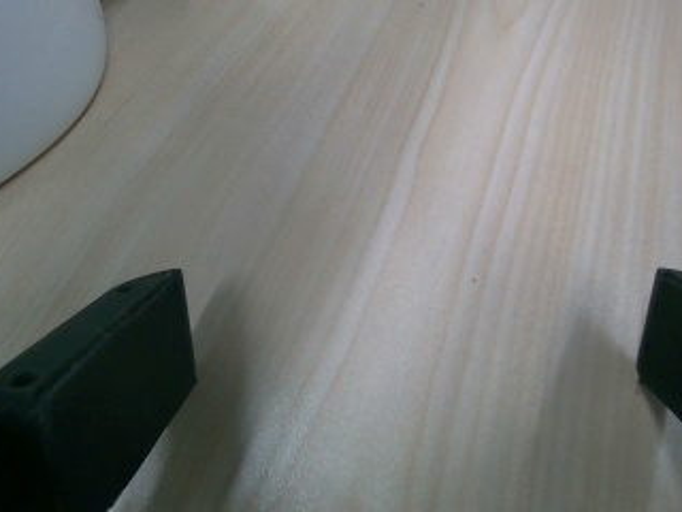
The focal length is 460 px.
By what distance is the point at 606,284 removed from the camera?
0.101 m

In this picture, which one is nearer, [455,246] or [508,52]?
[455,246]

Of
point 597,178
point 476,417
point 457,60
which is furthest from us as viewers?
point 457,60

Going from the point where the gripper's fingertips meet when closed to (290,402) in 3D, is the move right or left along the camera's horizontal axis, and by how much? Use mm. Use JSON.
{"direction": "left", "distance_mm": 27}

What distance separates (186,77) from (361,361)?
97 millimetres

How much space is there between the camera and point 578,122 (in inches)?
4.83

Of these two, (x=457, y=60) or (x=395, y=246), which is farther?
(x=457, y=60)

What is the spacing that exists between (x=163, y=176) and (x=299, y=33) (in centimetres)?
6.3

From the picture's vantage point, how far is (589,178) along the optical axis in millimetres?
114

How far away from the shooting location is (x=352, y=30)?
0.143 meters

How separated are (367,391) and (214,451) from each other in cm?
3.2

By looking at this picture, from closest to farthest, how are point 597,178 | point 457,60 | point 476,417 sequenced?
1. point 476,417
2. point 597,178
3. point 457,60

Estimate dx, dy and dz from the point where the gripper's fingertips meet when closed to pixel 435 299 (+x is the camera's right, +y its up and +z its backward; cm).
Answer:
(0.4, -0.3, 1.0)

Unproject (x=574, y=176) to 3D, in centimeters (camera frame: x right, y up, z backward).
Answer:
(6.0, 2.1, -11.5)

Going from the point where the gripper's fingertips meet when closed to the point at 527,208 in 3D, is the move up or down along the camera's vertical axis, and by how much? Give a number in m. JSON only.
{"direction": "up", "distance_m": 0.018}

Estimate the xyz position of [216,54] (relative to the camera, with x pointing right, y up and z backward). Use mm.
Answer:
(-37, 61, -140)

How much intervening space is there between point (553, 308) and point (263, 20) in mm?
121

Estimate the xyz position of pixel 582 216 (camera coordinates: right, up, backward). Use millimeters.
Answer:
(59, 10, -109)

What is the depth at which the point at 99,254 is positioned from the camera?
11.1cm

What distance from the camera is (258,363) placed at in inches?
3.82

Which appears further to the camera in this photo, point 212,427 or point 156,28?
point 156,28

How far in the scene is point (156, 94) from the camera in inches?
5.26

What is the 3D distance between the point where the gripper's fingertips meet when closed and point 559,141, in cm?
5.6

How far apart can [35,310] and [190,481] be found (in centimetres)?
5.2

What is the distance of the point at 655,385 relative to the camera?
0.087 metres

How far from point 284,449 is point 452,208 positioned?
0.066 metres

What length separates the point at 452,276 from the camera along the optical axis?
4.10 inches
